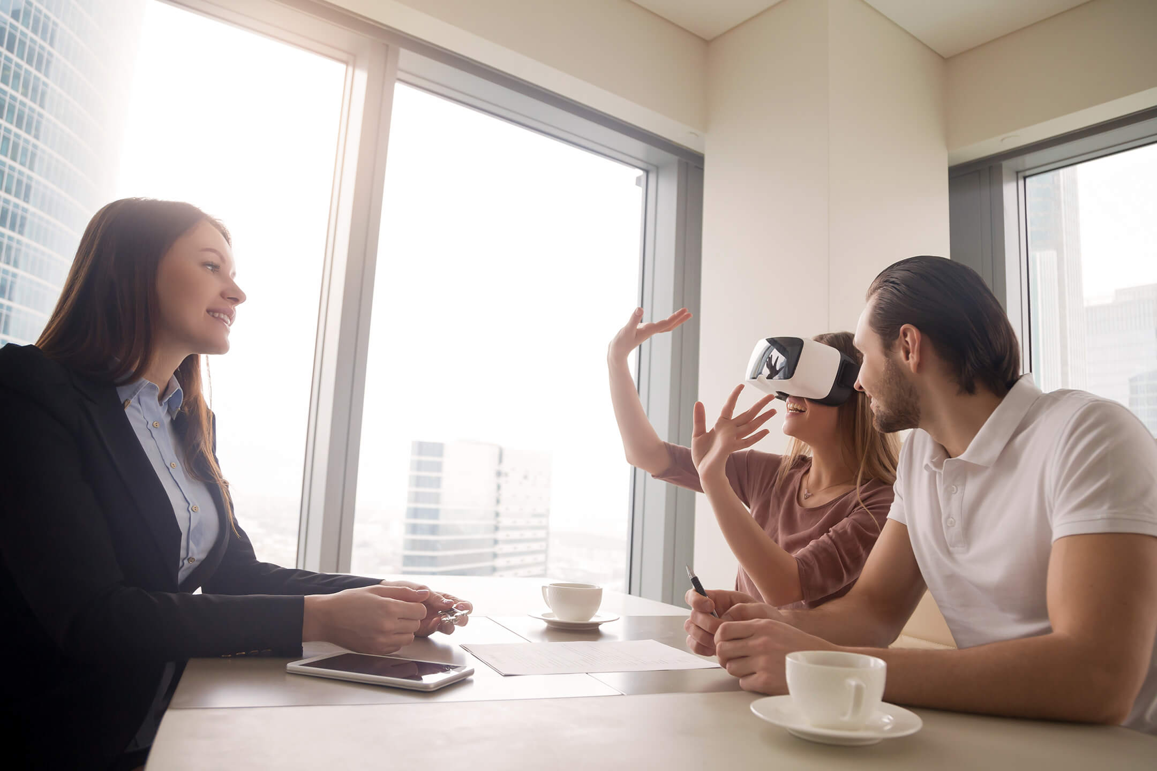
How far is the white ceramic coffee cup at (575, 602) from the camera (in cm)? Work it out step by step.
Endpoints: (541, 589), (602, 592)
Physical size ~ 10.4 cm
Size in pixels = sqrt((602 - 541)**2 + (592 - 589)**2) = 61 px
Focal length ~ 760 px
Depth = focal length * physical size / size in pixels = 760 * 10.4 / 61 = 129.6 cm
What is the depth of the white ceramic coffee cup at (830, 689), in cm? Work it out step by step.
Endpoints: (786, 680), (886, 680)
Physical size ~ 9.4 cm
Size in pixels = 886 - 786 = 100 px
Depth = focal length * physical size / size in pixels = 760 * 9.4 / 100 = 71.4 cm
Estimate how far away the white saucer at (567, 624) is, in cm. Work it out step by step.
Endpoints: (529, 616), (619, 617)
Physical size ~ 15.4 cm
Size in pixels = sqrt((619 - 529)**2 + (617 - 616)**2) = 90 px
Depth = focal length * physical size / size in pixels = 760 * 15.4 / 90 = 130.0 cm
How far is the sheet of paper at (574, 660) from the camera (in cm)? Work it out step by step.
Endpoints: (462, 645), (717, 666)
Physical size ~ 35.8 cm
Size in pixels = sqrt((717 - 462)**2 + (666 - 645)**2) = 256 px
Depth = focal length * physical size / size in pixels = 760 * 35.8 / 256 = 106.3 cm
